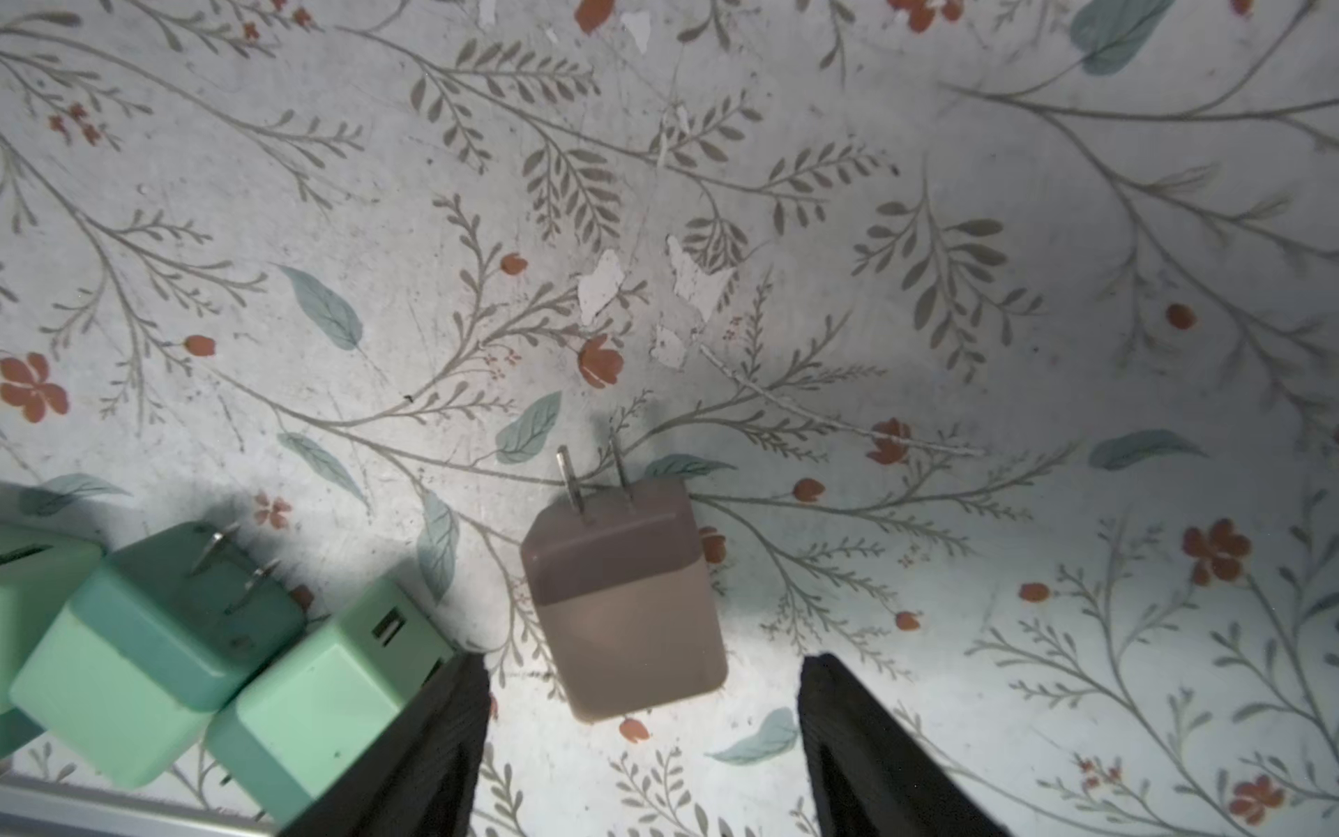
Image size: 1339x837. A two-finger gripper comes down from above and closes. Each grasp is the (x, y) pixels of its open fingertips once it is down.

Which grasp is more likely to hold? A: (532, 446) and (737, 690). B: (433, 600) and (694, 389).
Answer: A

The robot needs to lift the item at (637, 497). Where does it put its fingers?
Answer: [[520, 607], [745, 542]]

